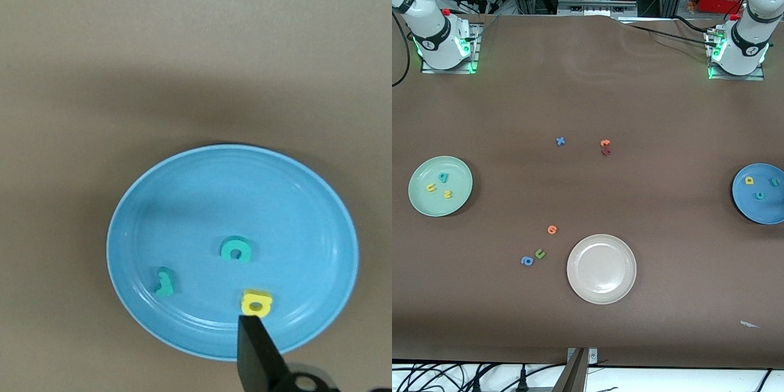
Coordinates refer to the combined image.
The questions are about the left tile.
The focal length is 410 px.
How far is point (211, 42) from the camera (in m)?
0.300
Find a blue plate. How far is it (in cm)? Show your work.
Pixel: (299, 219)
Endpoints: (109, 271), (356, 231)
Apparent size = sqrt((356 - 109)^2 + (271 - 231)^2) = 250 px
Physical size ≈ 19.7 cm
Distance from the camera = focal length * physical size / apparent size = 410 * 19.7 / 250 = 32.3 cm
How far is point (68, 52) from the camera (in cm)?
31.9
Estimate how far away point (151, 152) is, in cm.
33.5
